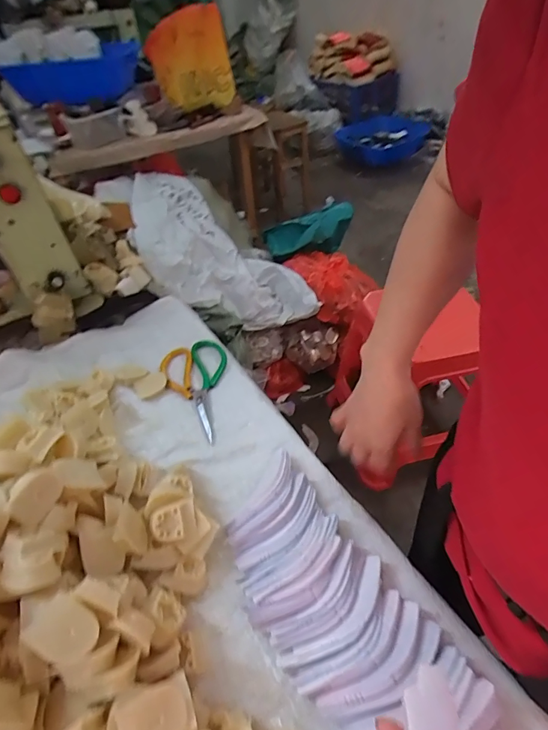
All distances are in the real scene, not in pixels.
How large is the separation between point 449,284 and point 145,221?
1.187m

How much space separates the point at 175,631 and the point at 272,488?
0.168m

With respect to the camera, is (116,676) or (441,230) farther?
(441,230)

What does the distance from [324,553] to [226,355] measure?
348 millimetres

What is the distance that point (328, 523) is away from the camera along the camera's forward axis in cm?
46.1

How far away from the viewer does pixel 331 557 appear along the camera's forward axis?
420mm

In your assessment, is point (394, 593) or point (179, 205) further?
point (179, 205)

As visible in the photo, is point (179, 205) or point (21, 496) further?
point (179, 205)

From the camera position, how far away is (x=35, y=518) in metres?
0.378

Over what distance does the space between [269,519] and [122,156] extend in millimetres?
1508

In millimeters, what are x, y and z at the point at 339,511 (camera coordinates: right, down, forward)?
(75, 168, 485)

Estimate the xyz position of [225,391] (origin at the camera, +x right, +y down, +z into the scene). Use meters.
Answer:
(-0.072, 0.040, 0.633)

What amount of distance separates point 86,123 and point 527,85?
1598 mm

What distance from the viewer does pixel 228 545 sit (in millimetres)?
460

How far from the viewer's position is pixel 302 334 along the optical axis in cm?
149.2

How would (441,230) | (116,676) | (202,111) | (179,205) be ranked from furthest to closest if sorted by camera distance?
(202,111)
(179,205)
(441,230)
(116,676)

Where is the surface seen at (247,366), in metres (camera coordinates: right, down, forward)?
(-0.090, 0.005, 1.434)

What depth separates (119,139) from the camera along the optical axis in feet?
4.936

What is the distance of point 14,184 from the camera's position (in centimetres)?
61.6

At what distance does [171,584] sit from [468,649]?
0.285 meters

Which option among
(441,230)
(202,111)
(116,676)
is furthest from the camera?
(202,111)

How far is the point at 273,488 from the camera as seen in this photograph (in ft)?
1.588

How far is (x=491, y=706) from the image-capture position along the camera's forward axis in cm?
33.1
